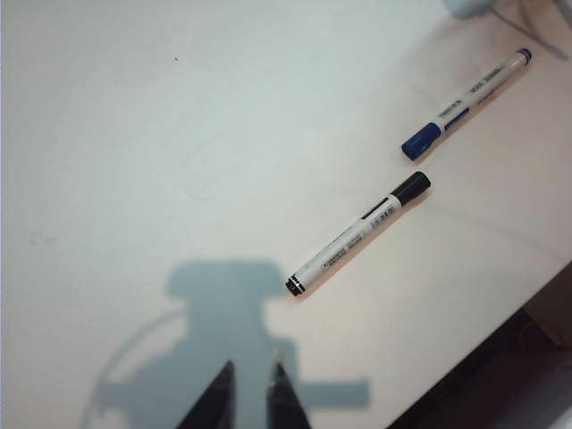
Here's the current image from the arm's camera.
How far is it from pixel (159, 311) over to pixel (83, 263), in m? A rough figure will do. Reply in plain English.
Between pixel (159, 311) and pixel (83, 263), the distance is 0.07 metres.

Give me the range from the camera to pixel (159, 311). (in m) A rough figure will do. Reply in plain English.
The depth of pixel (159, 311) is 0.32 metres.

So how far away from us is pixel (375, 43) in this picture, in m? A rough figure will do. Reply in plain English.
In camera coordinates, pixel (375, 43) has a depth of 0.38 metres.

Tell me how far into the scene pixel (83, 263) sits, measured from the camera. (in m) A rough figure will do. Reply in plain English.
The estimated depth of pixel (83, 263) from the camera is 0.33 metres.

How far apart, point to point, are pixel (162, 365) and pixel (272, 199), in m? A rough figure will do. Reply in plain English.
Going straight from pixel (162, 365) to pixel (272, 199) covers 0.15 metres.

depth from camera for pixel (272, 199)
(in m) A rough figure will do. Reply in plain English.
The range from the camera to pixel (272, 199) is 0.34 metres.

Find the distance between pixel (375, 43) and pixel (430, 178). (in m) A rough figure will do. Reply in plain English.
distance from pixel (375, 43) to pixel (430, 178) is roughly 0.14 metres

